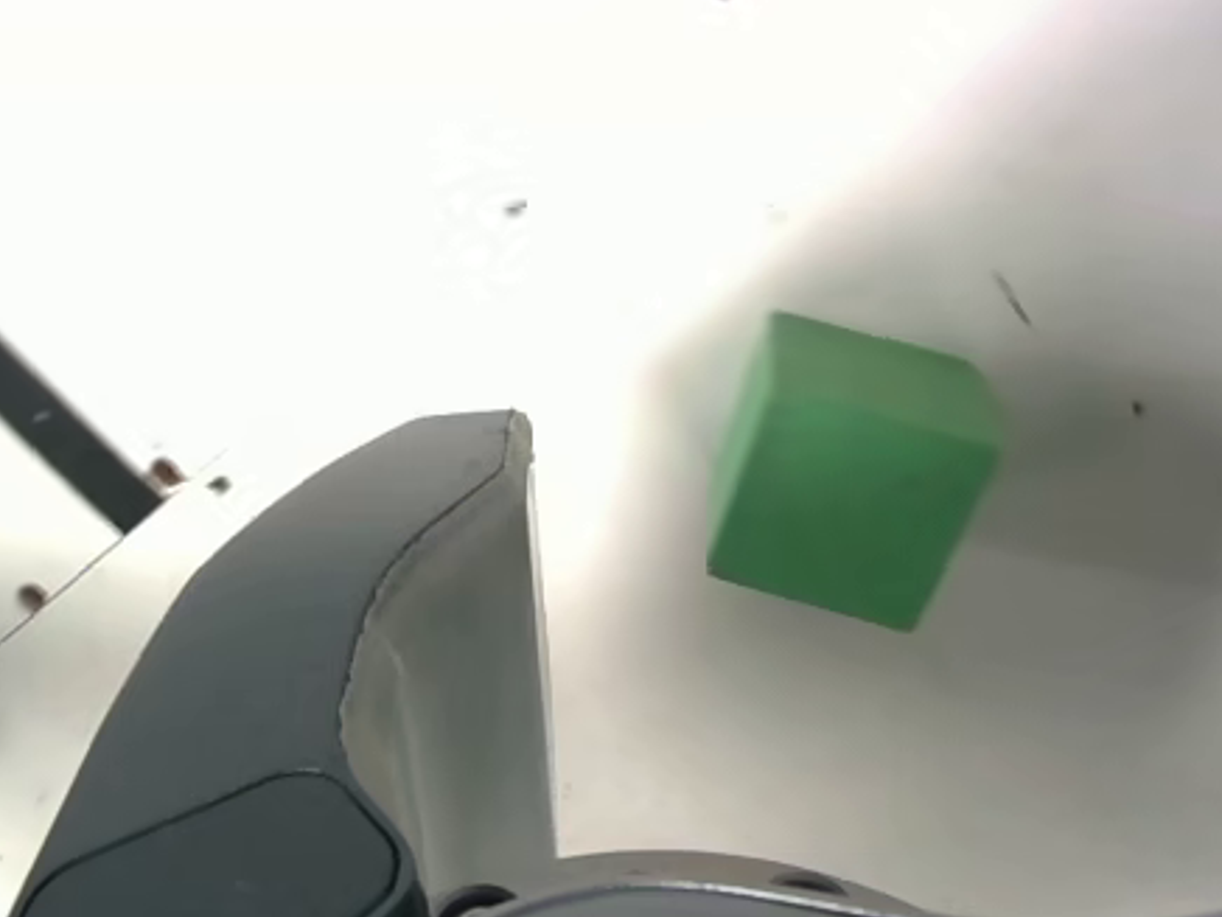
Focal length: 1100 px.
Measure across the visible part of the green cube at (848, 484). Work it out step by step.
Physical span ~ 5.3 cm
Opposite edges: (813, 604), (892, 341)
Apparent span = sqrt((892 - 813)**2 + (604 - 341)**2) = 275 px
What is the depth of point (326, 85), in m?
0.212
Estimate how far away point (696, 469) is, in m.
0.235
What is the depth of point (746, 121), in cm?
19.9
